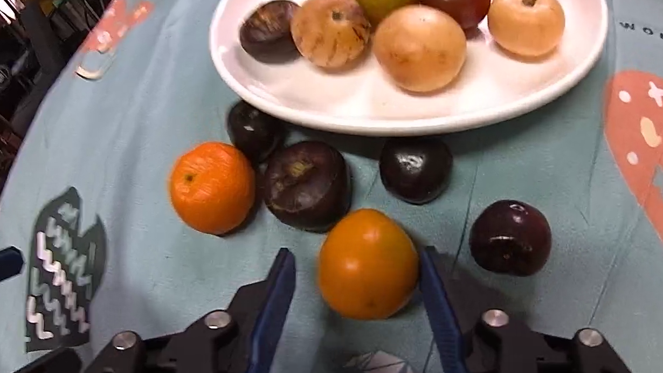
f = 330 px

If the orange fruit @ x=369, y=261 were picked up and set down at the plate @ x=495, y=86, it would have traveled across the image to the right.
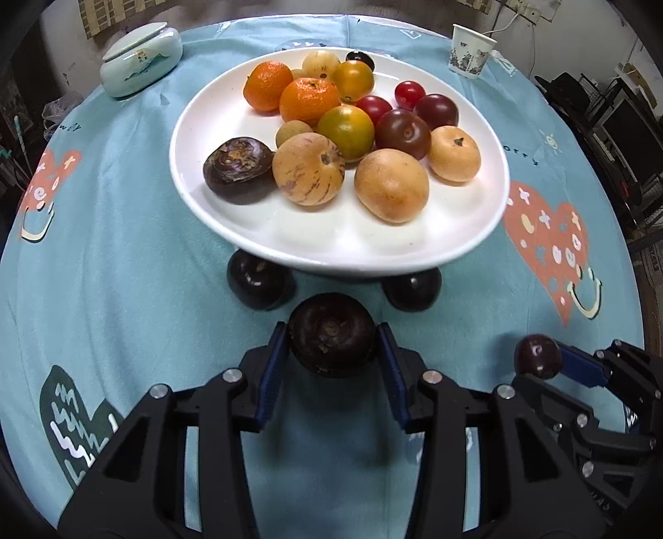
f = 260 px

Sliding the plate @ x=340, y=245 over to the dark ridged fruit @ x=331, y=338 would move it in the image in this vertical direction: down.
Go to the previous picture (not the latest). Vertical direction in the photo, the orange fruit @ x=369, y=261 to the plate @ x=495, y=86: up.
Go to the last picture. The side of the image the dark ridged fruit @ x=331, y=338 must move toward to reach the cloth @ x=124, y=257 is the left.
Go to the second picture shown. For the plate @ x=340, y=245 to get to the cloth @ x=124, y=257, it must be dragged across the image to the left.
